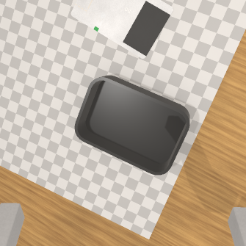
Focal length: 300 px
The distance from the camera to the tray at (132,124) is 29.6 cm.
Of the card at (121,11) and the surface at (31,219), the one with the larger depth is the surface at (31,219).
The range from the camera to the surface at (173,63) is 27.7 cm.
